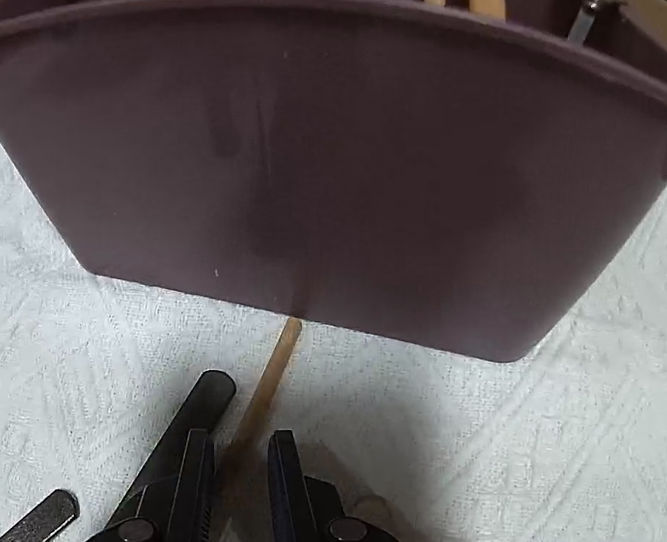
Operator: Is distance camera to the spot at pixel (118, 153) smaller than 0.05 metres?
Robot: no
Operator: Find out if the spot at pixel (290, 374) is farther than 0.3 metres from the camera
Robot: no
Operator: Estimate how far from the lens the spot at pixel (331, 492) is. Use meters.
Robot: 0.088 metres
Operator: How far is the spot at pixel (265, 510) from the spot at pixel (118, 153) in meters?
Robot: 0.103 metres
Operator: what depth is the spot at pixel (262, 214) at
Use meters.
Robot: 0.107 metres
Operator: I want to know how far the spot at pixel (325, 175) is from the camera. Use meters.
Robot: 0.093 metres
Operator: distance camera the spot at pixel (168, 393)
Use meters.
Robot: 0.129 metres
